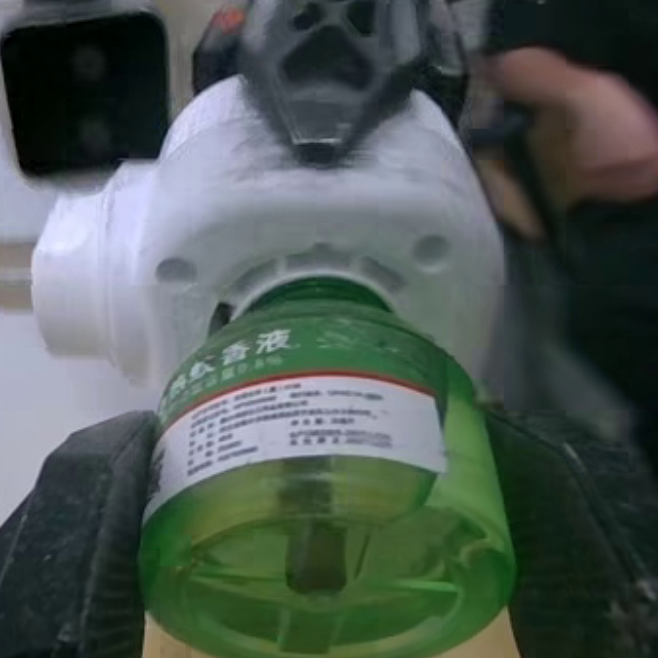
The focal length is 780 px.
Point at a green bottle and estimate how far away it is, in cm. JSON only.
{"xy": [381, 520], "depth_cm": 7.1}
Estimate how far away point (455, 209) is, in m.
0.099
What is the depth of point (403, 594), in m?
0.082
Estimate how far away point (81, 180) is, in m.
0.206
